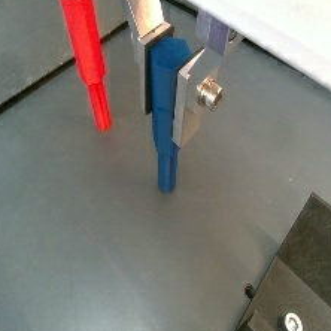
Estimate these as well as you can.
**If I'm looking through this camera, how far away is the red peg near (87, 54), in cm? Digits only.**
18.1

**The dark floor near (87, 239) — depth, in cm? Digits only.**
18.0

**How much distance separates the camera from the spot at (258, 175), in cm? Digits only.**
20.9

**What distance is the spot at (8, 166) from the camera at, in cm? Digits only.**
21.5

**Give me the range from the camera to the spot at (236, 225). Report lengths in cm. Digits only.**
18.6

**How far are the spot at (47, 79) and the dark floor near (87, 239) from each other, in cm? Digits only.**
17.8

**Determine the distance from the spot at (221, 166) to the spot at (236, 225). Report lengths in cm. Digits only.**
4.5

